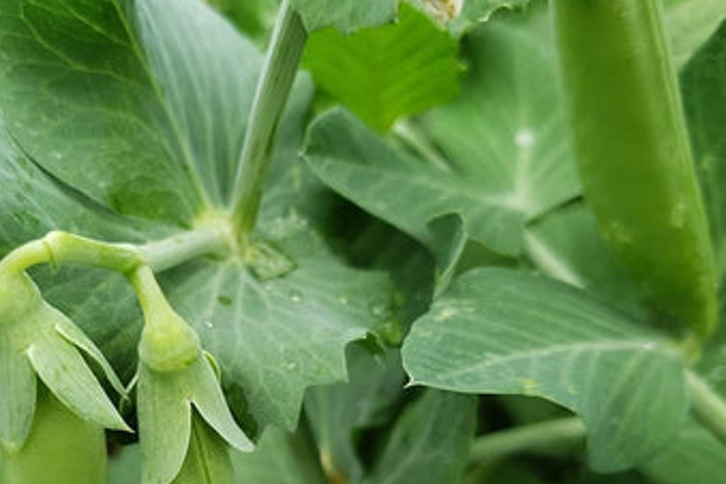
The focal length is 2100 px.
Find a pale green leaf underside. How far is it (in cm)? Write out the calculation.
Location: (553, 358)
Opposite edges: (429, 311), (686, 410)
Span in pixels = sqrt((686 - 429)**2 + (410 - 311)**2) = 275 px
Real span ~ 4.0 cm
Distance from the camera = focal length * real span / span in pixels = 2100 * 4.0 / 275 = 30.5 cm
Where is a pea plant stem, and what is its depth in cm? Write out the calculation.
Location: (266, 116)
Opposite edges: (238, 236), (292, 7)
Span in pixels = sqrt((292 - 238)**2 + (236 - 7)**2) = 235 px
Real span ~ 3.4 cm
Distance from the camera = focal length * real span / span in pixels = 2100 * 3.4 / 235 = 30.4 cm
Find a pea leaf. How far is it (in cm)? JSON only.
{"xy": [138, 176], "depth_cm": 31.6}
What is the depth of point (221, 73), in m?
0.338
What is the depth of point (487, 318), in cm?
30.3
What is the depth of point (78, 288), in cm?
30.2
